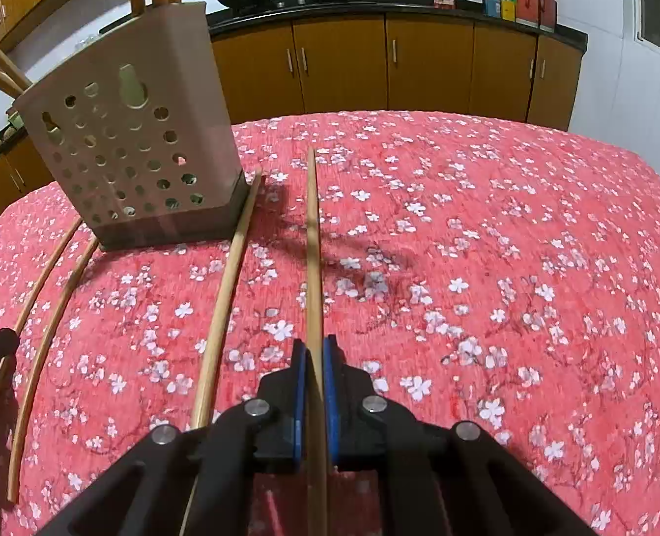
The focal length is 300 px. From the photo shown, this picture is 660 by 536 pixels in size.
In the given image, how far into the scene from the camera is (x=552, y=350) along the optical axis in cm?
11.6

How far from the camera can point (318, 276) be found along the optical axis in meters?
0.15

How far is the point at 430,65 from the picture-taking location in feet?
3.48

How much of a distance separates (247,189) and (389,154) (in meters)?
0.12

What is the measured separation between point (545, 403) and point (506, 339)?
0.125 feet

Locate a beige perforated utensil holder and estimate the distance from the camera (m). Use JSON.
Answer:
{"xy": [129, 141], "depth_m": 0.127}

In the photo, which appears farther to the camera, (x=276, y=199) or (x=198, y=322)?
(x=276, y=199)

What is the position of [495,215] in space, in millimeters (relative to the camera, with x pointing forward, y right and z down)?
(183, 113, -36)

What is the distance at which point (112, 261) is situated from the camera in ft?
0.59

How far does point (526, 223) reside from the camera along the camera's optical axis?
177 millimetres

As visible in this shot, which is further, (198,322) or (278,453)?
(198,322)

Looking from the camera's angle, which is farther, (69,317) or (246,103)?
(246,103)

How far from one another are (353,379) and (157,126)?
14.8 centimetres

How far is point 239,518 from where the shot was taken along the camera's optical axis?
0.129ft

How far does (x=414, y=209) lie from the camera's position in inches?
7.50

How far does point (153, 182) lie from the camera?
15.1 cm

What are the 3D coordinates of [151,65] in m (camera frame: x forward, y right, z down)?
(0.097, -0.080, -0.094)

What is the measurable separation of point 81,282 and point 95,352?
2.91 inches
